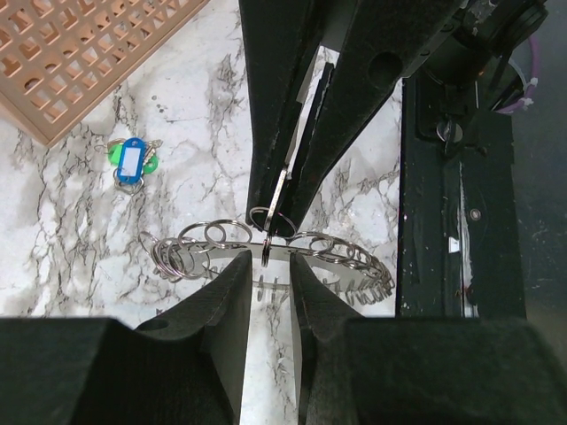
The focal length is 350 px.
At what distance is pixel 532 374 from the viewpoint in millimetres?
30

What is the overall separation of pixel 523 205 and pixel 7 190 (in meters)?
0.516

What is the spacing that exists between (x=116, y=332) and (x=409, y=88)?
0.431 metres

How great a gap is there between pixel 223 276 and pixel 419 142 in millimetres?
334

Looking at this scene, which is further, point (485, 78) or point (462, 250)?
point (485, 78)

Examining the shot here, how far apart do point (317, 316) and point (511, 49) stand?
1.169 feet

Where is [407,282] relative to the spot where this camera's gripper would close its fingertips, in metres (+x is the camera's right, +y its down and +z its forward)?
(0.122, 0.044, 0.181)

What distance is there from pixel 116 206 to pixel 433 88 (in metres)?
0.369

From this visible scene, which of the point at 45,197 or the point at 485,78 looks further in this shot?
the point at 485,78

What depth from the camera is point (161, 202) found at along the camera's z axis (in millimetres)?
332

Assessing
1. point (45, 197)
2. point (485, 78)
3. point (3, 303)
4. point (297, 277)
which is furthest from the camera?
point (485, 78)

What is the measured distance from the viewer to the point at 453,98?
399mm

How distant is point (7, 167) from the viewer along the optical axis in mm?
329

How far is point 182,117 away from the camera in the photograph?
36.5 centimetres

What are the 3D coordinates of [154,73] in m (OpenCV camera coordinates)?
(-0.146, -0.159, 0.381)

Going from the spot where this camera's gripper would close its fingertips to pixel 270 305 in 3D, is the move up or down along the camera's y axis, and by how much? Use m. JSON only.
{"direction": "down", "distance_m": 0.060}

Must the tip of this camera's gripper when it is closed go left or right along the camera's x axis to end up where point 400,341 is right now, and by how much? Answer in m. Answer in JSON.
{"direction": "right", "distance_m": 0.017}

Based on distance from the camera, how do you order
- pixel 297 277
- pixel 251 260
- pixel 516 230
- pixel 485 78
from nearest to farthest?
pixel 297 277 < pixel 251 260 < pixel 516 230 < pixel 485 78

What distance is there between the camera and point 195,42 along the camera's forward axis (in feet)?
1.313

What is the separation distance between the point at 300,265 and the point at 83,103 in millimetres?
329

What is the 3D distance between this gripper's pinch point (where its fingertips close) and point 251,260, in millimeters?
9

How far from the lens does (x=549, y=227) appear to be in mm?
362

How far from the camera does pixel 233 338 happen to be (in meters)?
0.100

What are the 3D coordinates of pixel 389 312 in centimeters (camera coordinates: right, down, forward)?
(9.5, 8.9, 31.9)

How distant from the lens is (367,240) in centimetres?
34.0

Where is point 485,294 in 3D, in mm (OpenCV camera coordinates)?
(191, 74, 330)

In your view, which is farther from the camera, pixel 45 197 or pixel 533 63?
pixel 533 63
